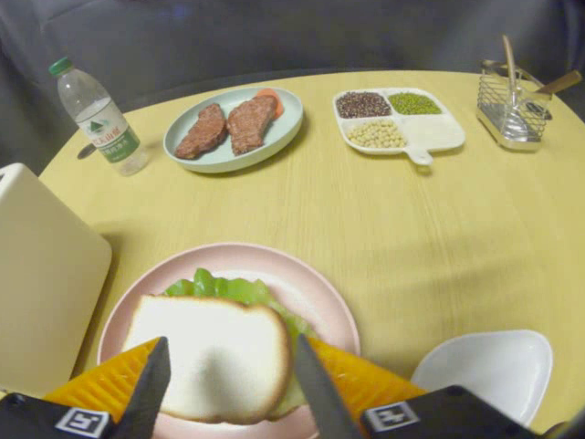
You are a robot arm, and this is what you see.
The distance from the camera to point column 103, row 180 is 40.9 cm.
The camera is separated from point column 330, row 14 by 43.4 cm.
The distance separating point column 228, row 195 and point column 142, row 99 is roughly 50.6 cm.
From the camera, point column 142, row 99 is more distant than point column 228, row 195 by 28.0 cm.
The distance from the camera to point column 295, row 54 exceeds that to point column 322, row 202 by 22.1 cm.
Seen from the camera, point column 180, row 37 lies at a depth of 48.4 cm.
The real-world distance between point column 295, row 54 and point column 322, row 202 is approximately 42.8 cm.
